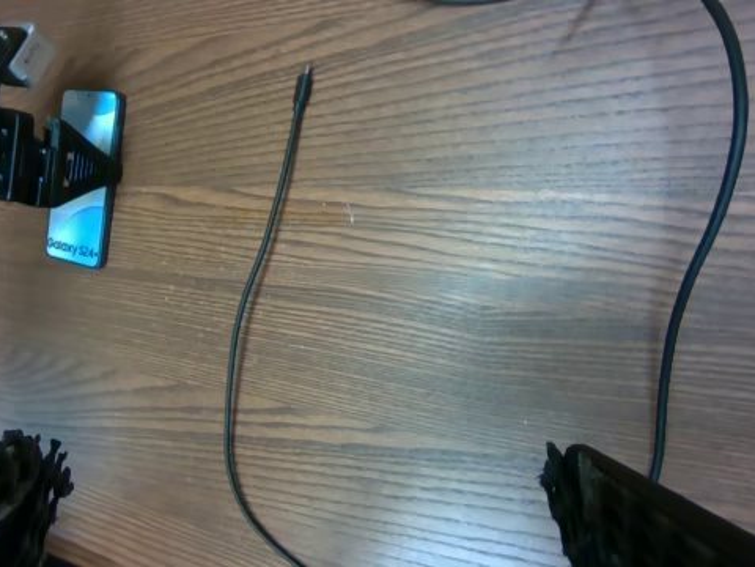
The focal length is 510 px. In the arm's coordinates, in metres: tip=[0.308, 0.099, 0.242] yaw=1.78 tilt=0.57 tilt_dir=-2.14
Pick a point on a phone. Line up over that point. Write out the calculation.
Phone: at (90, 107)
Spot straight below the gripper: (478, 321)
Gap right in the picture ≈ -0.332 m
Gap up in the picture ≈ 0.173 m
Picture right, in the arm's axes = (cos(yaw), sin(yaw)) = (cos(1.78), sin(1.78)) = (-0.208, 0.978)
Picture up, in the arm's axes = (-sin(yaw), cos(yaw)) = (-0.978, -0.208)
Move = gap right × picture right + gap up × picture up = -0.332 × (-0.208, 0.978) + 0.173 × (-0.978, -0.208) = (-0.100, -0.361) m
Goal = tip + move = (0.308, 0.099) + (-0.100, -0.361) = (0.208, -0.262) m
Distance to move = √((-0.100)² + (-0.361)²) = 0.375 m
Lined up before moving (within 0.02 m)? 0.375 ≥ 0.02, so no
